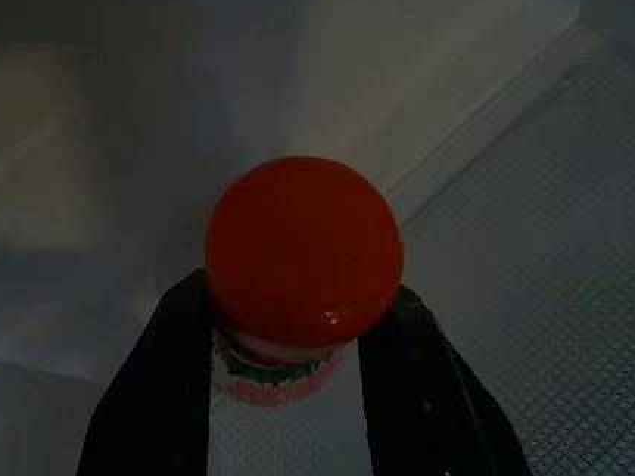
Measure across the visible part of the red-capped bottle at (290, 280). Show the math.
Actual size ≈ 2.6 cm
Edges: (208, 280), (400, 280)
Size in pixels = 400 - 208 = 192 px
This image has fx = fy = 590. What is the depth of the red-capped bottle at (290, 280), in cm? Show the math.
Depth = focal length * actual size / size in pixels = 590 * 2.6 / 192 = 8.0 cm
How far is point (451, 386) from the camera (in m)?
0.076
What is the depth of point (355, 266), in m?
0.078
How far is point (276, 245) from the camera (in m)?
0.078
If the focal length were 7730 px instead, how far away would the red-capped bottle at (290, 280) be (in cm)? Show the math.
Depth = focal length * actual size / size in pixels = 7730 * 2.6 / 192 = 104.7 cm
